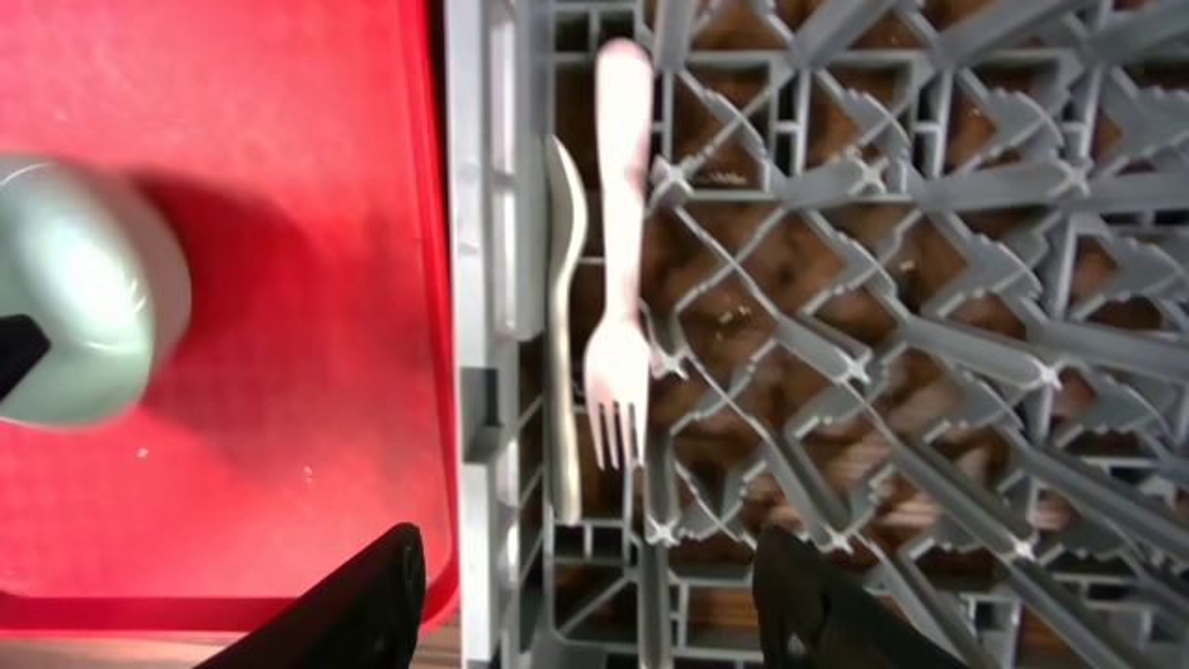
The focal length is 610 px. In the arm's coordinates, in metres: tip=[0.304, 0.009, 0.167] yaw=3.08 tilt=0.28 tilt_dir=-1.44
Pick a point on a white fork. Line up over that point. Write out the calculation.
White fork: at (617, 350)
Where the gripper would land: (610, 371)
Error right in the picture ≈ 0.003 m
Error up in the picture ≈ 0.008 m
Picture right, in the arm's axes = (cos(yaw), sin(yaw)) = (cos(3.08), sin(3.08)) = (-0.998, 0.062)
Picture up, in the arm's axes = (-sin(yaw), cos(yaw)) = (-0.062, -0.998)
Move = error right · picture right + error up · picture up = 0.003 · (-0.998, 0.062) + 0.008 · (-0.062, -0.998) = (-0.003, -0.008) m
Goal = tip + move = (0.304, 0.009) + (-0.003, -0.008) = (0.301, 0.001) m
Distance to move = √((-0.003)² + (-0.008)²) = 0.009 m
Already lined up (within 0.02 m)? 0.009 < 0.02, so yes
